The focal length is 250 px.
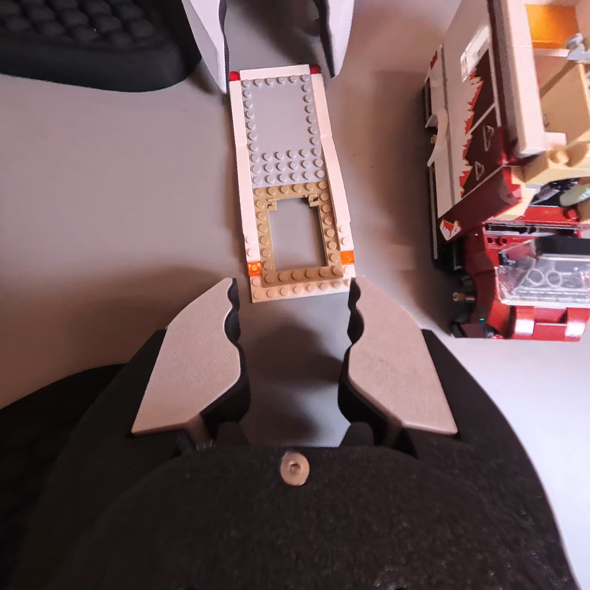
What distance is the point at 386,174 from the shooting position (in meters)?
0.17

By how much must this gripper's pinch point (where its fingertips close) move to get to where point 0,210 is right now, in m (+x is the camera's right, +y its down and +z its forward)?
(-0.187, -0.046, 0.013)

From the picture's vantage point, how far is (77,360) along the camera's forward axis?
0.14 m

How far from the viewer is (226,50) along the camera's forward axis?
14.9cm

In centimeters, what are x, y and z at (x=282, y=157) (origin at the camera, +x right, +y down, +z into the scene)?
(-0.8, -9.0, 16.2)

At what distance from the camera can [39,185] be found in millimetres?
161

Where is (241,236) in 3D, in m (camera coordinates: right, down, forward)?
(-0.034, -0.037, 0.158)

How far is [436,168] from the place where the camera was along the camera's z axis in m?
0.16

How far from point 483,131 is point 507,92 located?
0.050ft

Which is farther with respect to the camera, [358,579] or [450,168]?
[450,168]

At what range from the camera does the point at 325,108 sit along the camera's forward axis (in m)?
0.17

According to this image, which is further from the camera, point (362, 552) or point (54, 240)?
point (54, 240)

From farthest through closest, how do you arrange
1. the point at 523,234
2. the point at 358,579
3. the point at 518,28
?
the point at 523,234 → the point at 518,28 → the point at 358,579

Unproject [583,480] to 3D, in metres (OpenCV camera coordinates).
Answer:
(0.162, 0.104, 0.139)

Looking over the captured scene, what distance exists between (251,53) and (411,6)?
0.13 meters

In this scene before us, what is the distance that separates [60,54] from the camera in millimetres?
158

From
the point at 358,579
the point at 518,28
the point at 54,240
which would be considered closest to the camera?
the point at 358,579

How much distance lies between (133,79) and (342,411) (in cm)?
23.6

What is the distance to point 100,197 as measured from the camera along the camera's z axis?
0.526 ft

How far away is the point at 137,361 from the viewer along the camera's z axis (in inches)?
3.06

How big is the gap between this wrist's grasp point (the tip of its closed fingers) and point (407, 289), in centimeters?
7.2

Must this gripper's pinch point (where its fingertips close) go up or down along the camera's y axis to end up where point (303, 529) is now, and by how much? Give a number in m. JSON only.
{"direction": "down", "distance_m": 0.048}

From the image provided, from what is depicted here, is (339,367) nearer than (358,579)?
No

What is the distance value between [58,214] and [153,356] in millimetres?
149

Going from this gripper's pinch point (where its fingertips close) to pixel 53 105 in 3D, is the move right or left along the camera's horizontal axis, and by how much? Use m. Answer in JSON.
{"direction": "left", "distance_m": 0.165}

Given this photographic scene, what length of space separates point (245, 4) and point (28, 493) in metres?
0.33

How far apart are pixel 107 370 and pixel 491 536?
0.16 meters
